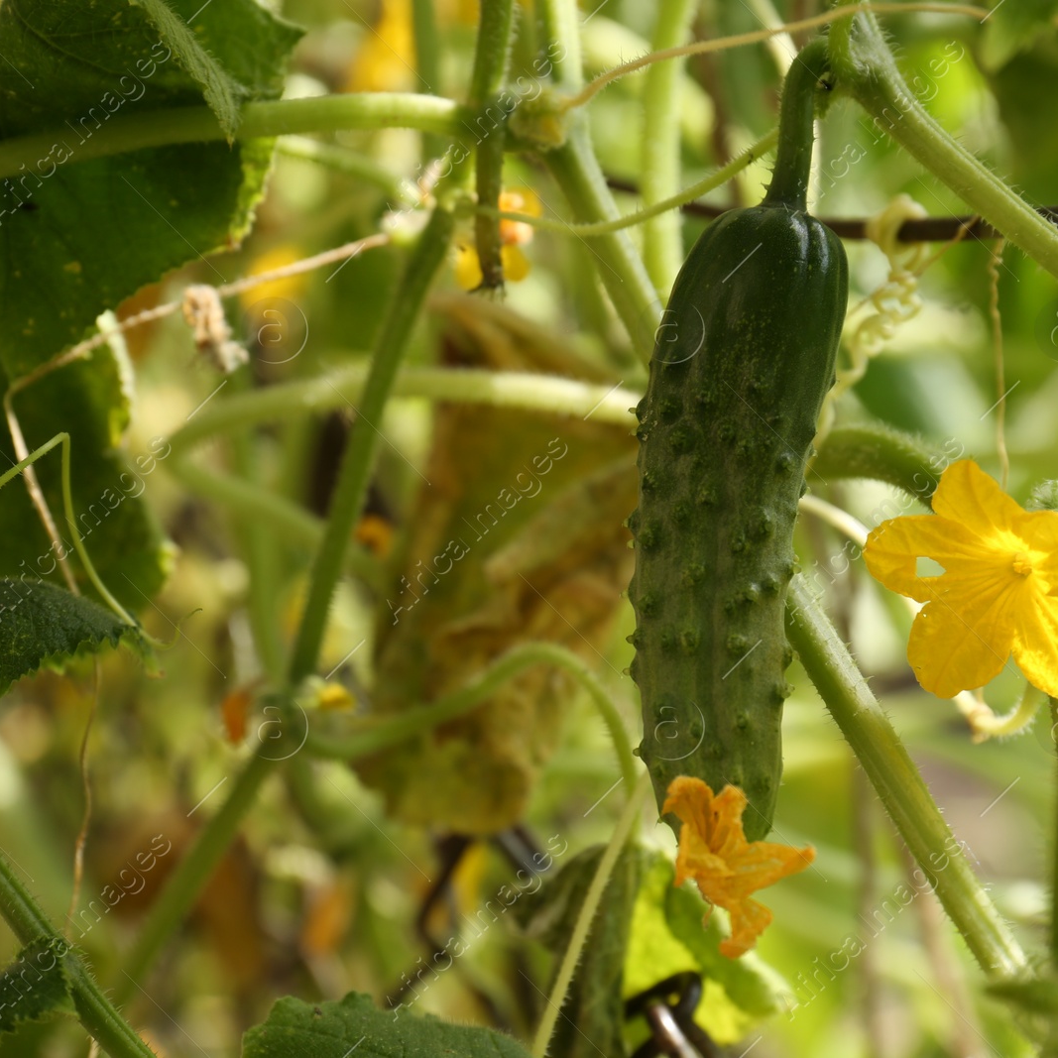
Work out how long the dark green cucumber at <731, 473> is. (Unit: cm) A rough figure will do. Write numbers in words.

Eleven centimetres

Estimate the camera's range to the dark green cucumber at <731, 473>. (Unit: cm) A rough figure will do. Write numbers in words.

Twenty-nine centimetres

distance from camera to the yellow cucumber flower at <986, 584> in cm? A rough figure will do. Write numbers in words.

Thirty centimetres

